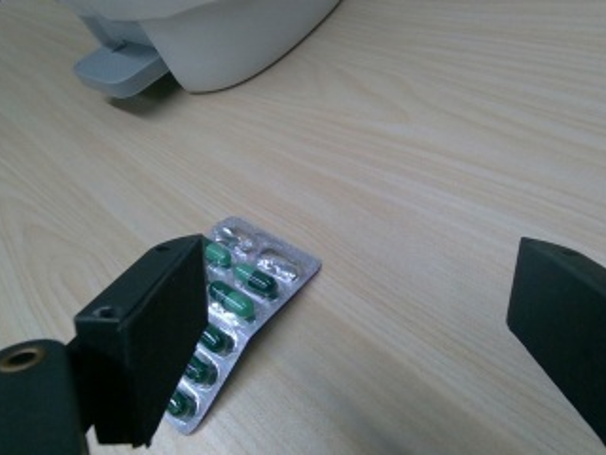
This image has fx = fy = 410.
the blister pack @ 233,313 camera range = 153 mm
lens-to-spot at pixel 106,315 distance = 66 mm
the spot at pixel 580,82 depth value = 189 mm
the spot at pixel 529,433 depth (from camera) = 116 mm
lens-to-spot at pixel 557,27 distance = 215 mm
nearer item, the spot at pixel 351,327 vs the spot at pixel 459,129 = the spot at pixel 351,327
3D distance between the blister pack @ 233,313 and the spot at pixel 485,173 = 119 mm
